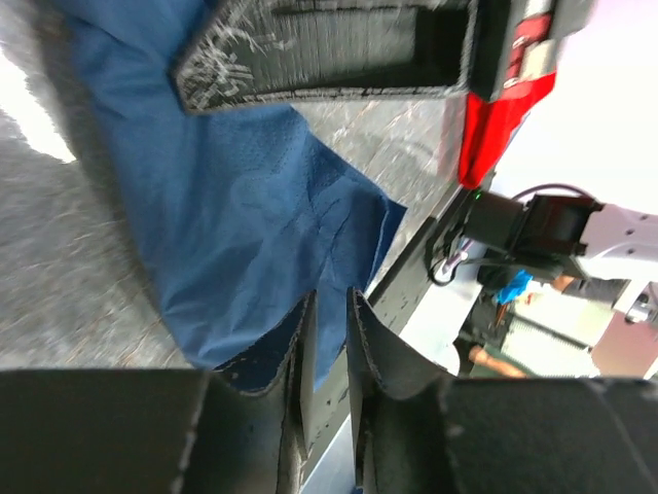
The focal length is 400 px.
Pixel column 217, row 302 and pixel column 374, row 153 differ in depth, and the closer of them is pixel column 217, row 302.
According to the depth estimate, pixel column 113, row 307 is 0.130 meters from the camera.
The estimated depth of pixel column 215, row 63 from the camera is 0.105 meters.
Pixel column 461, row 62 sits 0.106 meters from the camera.
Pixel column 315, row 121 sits 0.182 meters from the camera.
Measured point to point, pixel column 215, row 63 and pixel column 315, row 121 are 0.081 meters apart.
